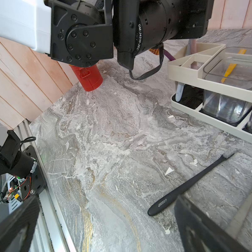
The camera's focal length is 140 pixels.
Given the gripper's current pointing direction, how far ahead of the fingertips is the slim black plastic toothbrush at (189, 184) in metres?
0.117
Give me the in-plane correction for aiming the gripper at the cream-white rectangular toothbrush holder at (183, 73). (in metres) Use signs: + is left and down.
-0.147, -0.048
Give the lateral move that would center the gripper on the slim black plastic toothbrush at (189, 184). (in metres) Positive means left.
-0.144
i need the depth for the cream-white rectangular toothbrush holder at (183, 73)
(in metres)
0.276
